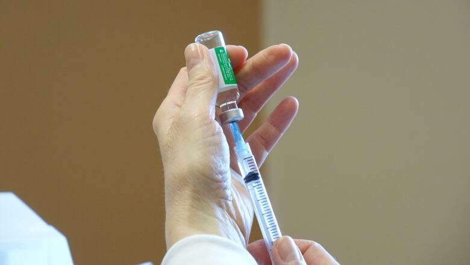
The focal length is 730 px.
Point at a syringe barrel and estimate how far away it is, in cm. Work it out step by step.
Location: (258, 195)
Edges: (243, 146), (270, 253)
Span in the image = √((270 − 243)² + (253 − 146)²) = 110 px
True span ≈ 6.9 cm
Depth = focal length × true span ÷ span in the image = 730 × 6.9 ÷ 110 = 45.8 cm
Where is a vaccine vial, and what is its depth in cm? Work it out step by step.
Location: (224, 76)
Edges: (211, 31), (234, 121)
Span in the image = √((234 − 211)² + (121 − 31)²) = 93 px
True span ≈ 5.7 cm
Depth = focal length × true span ÷ span in the image = 730 × 5.7 ÷ 93 = 44.7 cm
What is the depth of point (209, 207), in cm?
42.4
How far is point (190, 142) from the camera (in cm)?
41.8
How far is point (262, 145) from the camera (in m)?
0.528
